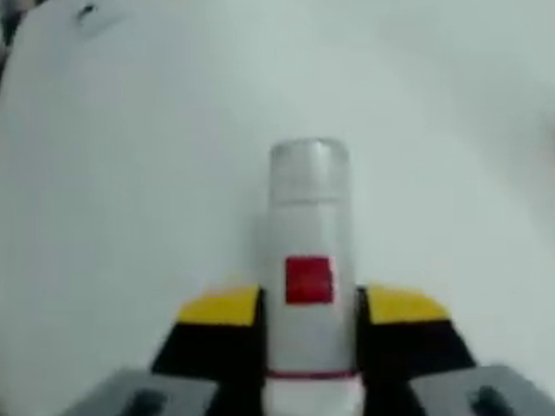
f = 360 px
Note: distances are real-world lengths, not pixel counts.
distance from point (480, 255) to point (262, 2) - 23.1 centimetres
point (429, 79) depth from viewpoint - 18.7 centimetres
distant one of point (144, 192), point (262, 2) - point (262, 2)
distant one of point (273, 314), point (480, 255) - point (480, 255)
